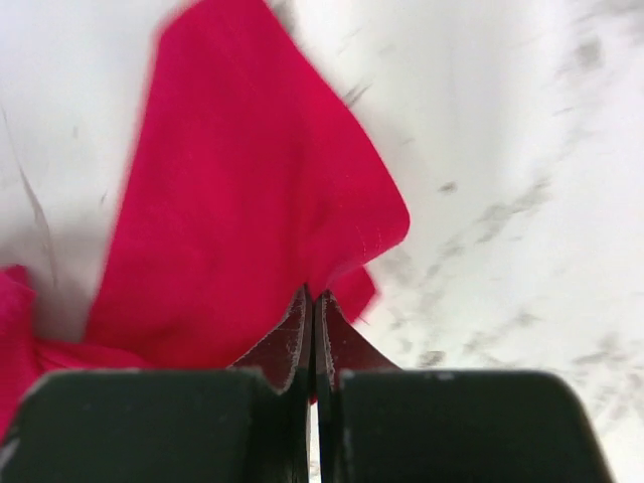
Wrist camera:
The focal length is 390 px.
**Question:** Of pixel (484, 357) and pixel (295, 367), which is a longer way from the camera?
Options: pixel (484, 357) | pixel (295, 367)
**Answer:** pixel (484, 357)

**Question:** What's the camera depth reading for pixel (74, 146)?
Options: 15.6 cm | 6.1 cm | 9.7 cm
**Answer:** 15.6 cm

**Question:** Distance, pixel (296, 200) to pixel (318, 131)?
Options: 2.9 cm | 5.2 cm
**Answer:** 2.9 cm

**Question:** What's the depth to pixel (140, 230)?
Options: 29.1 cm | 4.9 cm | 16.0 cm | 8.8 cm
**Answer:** 16.0 cm

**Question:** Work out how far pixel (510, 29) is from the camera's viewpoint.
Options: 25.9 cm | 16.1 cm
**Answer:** 16.1 cm

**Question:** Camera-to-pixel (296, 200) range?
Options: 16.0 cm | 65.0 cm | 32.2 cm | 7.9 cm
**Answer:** 16.0 cm

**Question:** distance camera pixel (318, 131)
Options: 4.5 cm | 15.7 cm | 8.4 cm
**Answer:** 15.7 cm

